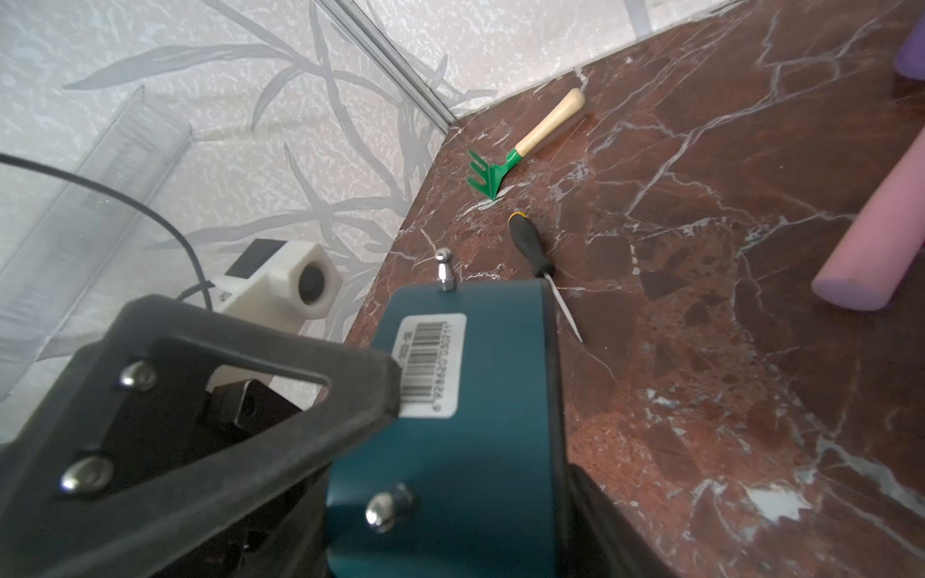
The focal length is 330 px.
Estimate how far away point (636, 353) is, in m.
0.232
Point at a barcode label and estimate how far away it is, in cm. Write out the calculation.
Pixel: (430, 365)
Edge pixels: (427, 417), (429, 315)
Span in pixels = √((429 − 427)² + (417 − 315)²) = 102 px
Real span ≈ 2.7 cm
Distance from the camera = focal length × real span ÷ span in pixels = 330 × 2.7 ÷ 102 = 8.7 cm
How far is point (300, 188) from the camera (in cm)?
57.1
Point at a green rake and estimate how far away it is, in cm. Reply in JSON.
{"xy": [533, 135], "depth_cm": 39.7}
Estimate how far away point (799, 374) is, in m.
0.172
